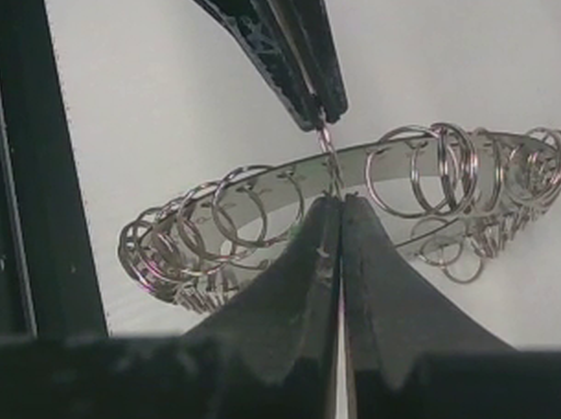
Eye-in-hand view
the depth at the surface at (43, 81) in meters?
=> 0.364 m
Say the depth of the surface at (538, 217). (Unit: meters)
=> 0.294 m
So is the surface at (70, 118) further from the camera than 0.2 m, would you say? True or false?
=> true
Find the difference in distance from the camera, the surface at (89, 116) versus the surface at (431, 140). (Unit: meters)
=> 0.174 m
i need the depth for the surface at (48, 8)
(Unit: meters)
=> 0.376 m
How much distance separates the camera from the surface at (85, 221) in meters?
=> 0.336 m
